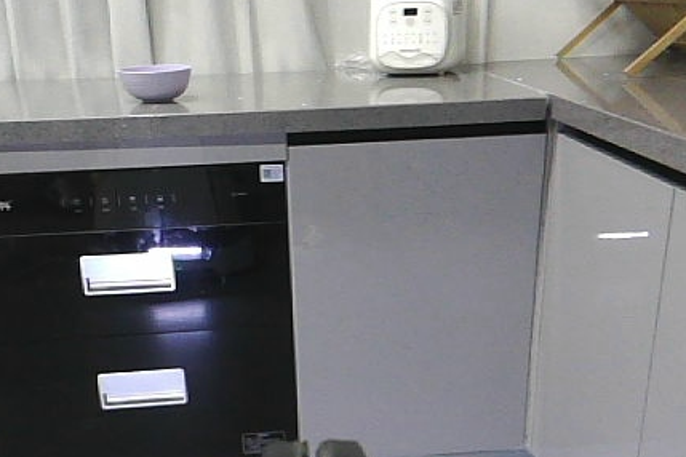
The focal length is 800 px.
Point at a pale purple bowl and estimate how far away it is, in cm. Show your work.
Position in the image: (157, 83)
Endpoints: (122, 83), (187, 83)
Apparent size = 187 - 122 = 65 px
Actual size ≈ 11.5 cm
Depth = focal length * actual size / apparent size = 800 * 11.5 / 65 = 141.5 cm
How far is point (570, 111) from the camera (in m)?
1.282
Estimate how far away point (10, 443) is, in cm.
152.3
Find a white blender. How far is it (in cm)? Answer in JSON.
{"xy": [419, 16], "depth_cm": 164.6}
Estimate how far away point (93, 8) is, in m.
1.858
